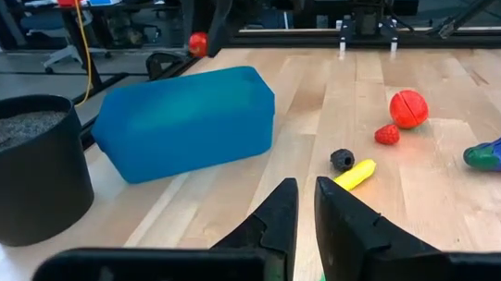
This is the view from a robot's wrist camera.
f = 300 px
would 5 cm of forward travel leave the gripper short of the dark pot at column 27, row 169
yes
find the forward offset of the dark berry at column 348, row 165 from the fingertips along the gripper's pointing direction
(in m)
~0.179 m
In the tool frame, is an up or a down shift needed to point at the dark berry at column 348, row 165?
down
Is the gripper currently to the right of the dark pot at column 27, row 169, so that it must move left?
yes
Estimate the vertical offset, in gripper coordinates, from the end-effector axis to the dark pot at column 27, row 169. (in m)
down by 0.042 m
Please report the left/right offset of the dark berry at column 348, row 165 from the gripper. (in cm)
right by 5.9 cm
